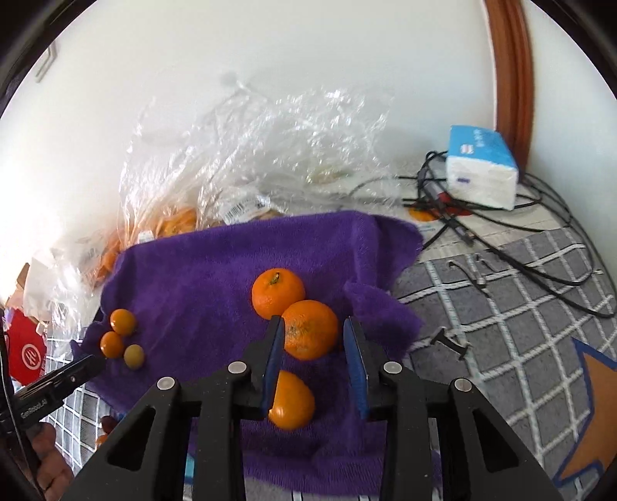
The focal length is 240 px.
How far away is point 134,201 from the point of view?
1.002 feet

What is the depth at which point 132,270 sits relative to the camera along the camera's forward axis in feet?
0.887

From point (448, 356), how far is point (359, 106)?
0.848 ft

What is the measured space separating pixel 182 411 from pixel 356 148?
0.291 m

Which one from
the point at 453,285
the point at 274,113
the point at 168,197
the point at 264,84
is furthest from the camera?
the point at 168,197

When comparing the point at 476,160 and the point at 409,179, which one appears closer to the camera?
the point at 476,160

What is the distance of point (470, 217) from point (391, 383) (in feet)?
0.747

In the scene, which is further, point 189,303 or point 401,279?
point 189,303

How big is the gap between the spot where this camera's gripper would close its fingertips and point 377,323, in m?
0.036

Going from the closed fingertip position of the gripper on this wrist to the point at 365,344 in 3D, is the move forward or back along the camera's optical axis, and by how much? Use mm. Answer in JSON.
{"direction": "back", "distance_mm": 40}

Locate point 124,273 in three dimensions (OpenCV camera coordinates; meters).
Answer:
(-0.267, 0.015, 0.261)

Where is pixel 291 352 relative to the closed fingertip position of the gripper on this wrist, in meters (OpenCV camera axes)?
(-0.015, 0.022, 0.019)

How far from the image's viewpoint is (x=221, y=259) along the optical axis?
0.252 metres

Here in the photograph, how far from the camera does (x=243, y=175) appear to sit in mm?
276

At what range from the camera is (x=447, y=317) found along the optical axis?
15.2cm

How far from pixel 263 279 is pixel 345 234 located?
79 mm

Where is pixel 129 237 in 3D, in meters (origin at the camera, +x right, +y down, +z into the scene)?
(-0.313, -0.042, 0.318)

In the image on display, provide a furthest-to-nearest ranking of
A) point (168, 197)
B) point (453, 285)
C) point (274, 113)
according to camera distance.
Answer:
point (168, 197)
point (274, 113)
point (453, 285)

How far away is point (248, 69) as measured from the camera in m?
0.239

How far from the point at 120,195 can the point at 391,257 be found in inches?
16.76

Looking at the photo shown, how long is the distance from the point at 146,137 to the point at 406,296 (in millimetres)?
408

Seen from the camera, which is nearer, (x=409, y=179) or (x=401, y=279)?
(x=401, y=279)

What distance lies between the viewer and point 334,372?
0.488 ft

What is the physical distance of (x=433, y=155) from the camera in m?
0.310

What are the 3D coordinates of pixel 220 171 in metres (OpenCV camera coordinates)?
(-0.124, -0.123, 0.288)

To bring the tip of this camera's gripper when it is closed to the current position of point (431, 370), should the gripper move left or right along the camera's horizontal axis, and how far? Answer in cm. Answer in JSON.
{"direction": "right", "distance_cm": 7.8}

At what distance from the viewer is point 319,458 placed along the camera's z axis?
11.0cm
